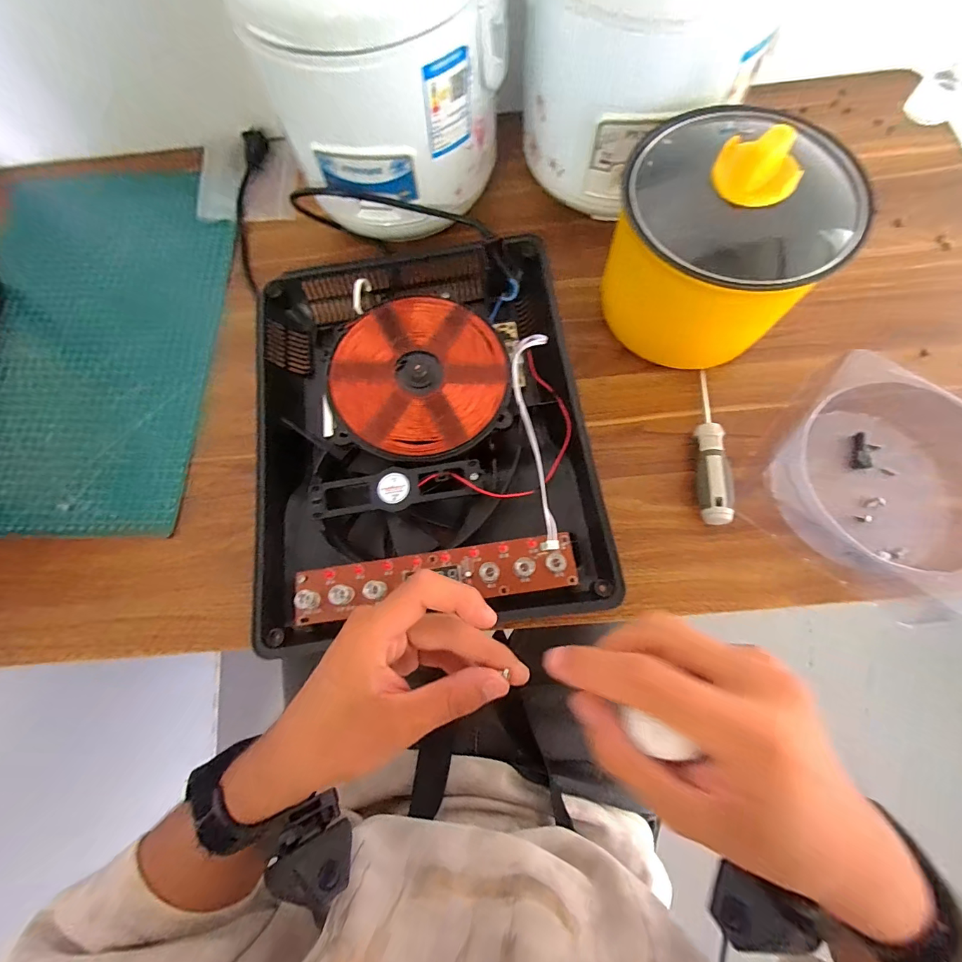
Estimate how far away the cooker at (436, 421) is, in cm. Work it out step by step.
Edges: (501, 237), (501, 623)
Actual span ~ 33.8 cm
Span in pixels = 623 - 237 = 386 px
Focal length ~ 420 px
Distance from the camera = focal length * actual span / span in pixels = 420 * 33.8 / 386 = 36.8 cm
